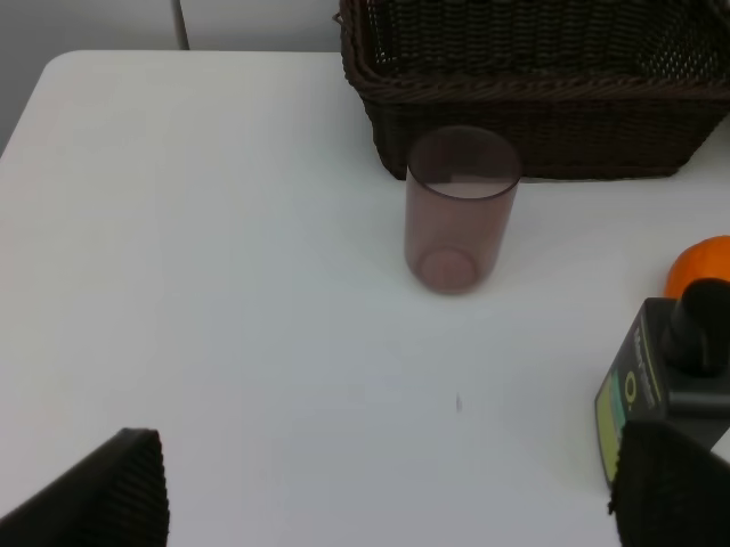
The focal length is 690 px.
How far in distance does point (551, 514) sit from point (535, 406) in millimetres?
66

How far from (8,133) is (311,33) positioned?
345 mm

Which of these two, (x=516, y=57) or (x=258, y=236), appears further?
(x=516, y=57)

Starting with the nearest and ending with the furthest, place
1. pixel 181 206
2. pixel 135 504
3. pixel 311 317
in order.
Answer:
pixel 135 504
pixel 311 317
pixel 181 206

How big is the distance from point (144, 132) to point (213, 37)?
0.489 ft

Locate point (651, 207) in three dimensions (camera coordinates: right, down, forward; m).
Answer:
(0.214, -0.053, 0.531)

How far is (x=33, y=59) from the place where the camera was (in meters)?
0.676

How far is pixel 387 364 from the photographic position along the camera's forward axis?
0.435 meters

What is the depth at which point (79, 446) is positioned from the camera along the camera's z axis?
395mm

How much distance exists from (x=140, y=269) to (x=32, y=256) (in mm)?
76

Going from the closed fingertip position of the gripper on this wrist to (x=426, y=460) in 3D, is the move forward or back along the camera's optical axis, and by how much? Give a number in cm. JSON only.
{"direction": "forward", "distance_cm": 27.0}

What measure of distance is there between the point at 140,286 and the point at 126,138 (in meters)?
0.160

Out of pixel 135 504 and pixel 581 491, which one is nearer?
pixel 135 504

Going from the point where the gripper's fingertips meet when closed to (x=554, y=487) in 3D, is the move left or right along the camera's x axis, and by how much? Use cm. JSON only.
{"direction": "right", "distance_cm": 9.8}

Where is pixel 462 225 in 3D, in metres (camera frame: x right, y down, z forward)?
(0.054, -0.031, 0.408)

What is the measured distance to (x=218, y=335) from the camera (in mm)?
445

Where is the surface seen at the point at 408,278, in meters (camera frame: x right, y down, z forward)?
(0.026, 0.001, 0.480)

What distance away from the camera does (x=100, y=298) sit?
46.3cm

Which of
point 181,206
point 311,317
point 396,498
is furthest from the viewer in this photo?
point 181,206

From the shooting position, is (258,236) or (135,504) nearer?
(135,504)

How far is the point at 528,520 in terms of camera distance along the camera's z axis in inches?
14.73

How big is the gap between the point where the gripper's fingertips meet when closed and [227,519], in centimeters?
27.8

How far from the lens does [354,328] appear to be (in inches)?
17.79

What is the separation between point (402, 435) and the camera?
40.3 centimetres

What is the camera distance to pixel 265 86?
0.617 m

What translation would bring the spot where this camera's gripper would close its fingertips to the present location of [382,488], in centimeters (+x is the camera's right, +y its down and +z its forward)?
(0.3, 8.6, 25.9)

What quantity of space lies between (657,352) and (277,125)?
374mm
